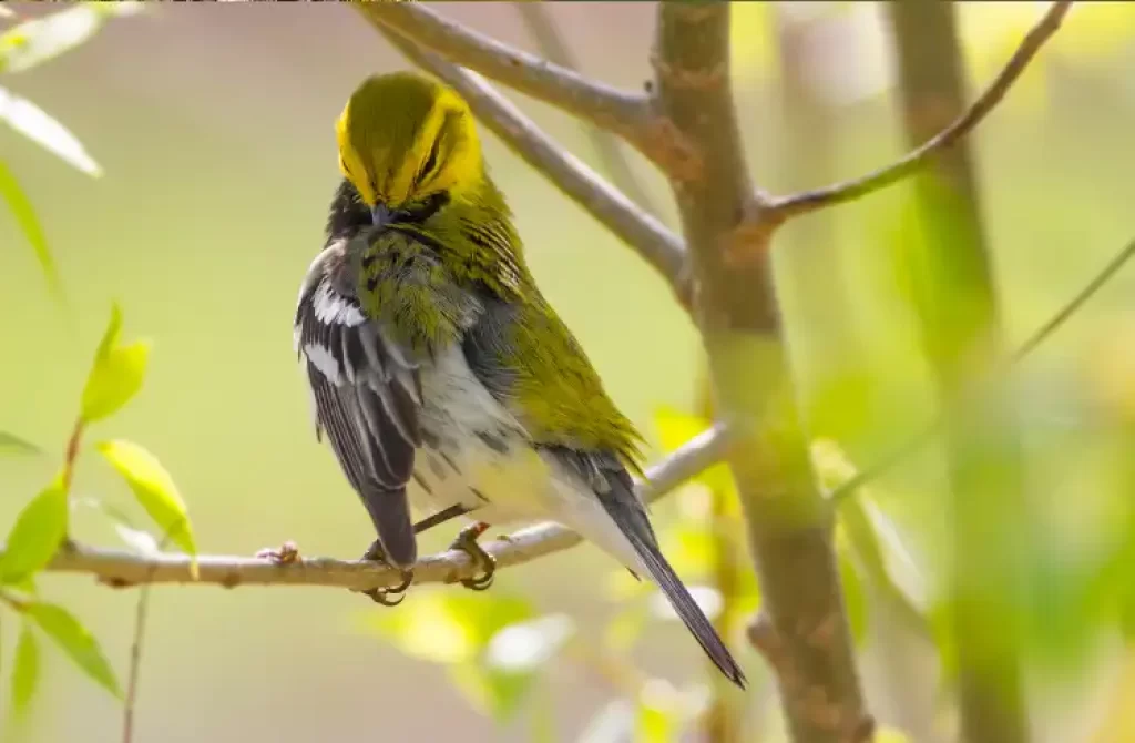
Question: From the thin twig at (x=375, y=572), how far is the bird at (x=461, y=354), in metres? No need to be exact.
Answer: 0.06 meters.

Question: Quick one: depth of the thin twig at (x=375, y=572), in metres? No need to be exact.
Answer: 0.31 meters.

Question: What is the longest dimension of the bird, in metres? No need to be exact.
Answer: 0.12 meters.

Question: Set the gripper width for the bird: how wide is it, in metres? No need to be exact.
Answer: 0.05 meters.

